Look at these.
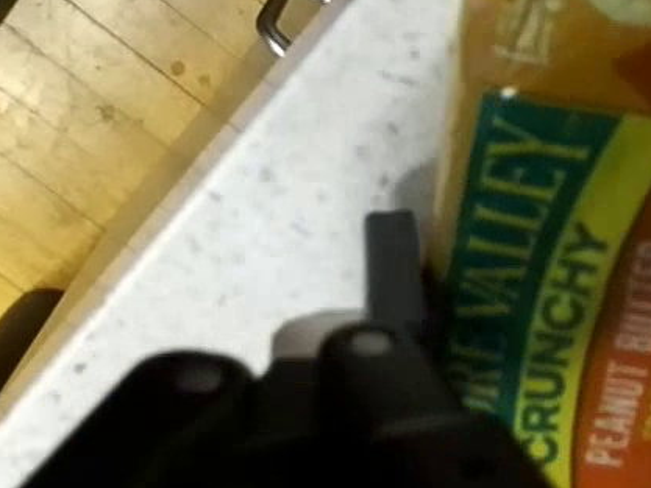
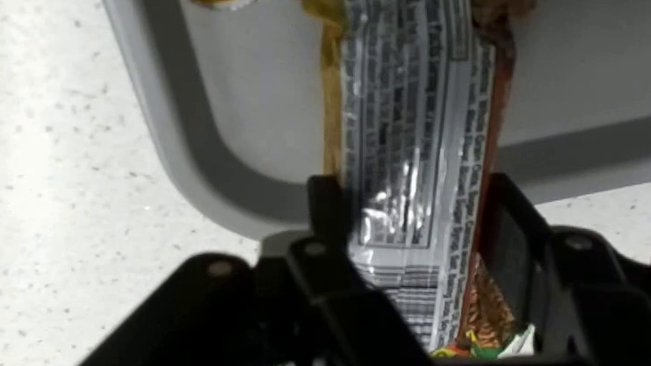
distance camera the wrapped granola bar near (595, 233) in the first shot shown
That's 140 mm.
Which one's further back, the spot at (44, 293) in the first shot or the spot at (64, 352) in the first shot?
Looks like the spot at (44, 293) in the first shot.
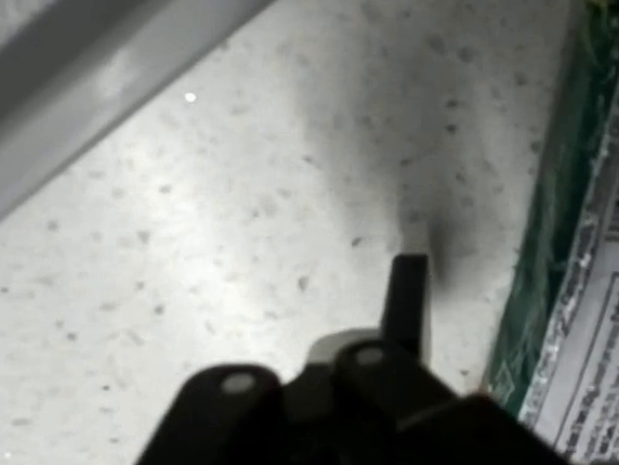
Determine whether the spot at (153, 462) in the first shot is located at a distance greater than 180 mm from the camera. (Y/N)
N
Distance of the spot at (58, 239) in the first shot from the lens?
Looks like 1189 mm.
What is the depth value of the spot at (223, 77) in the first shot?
Looks like 1093 mm.
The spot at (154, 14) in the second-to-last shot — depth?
About 194 mm.
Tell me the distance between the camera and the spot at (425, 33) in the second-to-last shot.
The camera is 137 mm from the spot at (425, 33) in the second-to-last shot.
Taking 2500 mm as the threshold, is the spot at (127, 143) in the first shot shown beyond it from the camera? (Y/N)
N
